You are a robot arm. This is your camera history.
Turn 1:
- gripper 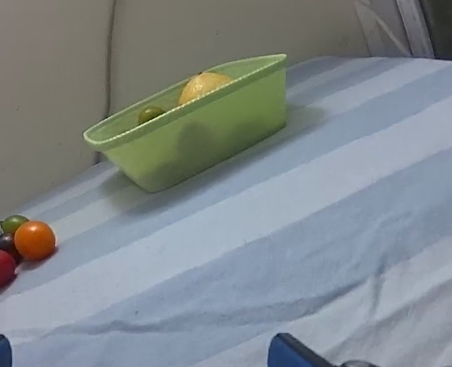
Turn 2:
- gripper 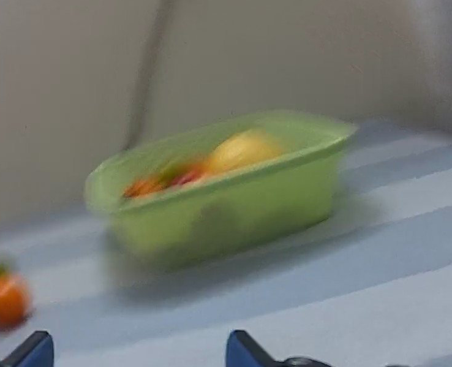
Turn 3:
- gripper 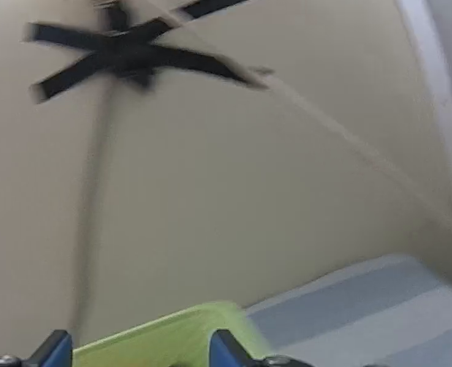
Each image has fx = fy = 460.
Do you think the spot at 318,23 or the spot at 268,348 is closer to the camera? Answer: The spot at 268,348 is closer.
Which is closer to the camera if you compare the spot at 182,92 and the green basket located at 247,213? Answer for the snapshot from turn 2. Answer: It looks like the green basket located at 247,213 is nearer.
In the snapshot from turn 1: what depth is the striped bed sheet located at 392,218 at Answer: Depth: 20.6 cm.
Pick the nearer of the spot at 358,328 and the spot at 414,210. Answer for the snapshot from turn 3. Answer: The spot at 358,328.
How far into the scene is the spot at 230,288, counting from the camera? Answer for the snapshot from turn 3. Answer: Roughly 42.5 cm from the viewpoint.
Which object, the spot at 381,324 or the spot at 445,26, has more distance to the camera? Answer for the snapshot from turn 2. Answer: The spot at 445,26 sits farther back.
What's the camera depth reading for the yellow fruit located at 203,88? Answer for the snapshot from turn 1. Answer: Close to 36.6 cm.
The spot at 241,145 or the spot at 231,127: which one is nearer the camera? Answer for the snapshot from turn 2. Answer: It's the spot at 241,145.
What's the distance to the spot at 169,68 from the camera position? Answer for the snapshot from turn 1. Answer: Roughly 58.4 cm.
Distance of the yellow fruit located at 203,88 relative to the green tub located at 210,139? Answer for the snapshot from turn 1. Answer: Roughly 4.7 cm in a straight line.
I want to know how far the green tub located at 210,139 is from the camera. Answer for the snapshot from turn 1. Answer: The depth is 35.0 cm.
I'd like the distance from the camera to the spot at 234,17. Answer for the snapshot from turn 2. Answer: The spot at 234,17 sits about 48.3 cm away.
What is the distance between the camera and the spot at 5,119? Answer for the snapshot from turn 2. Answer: Depth: 47.6 cm.
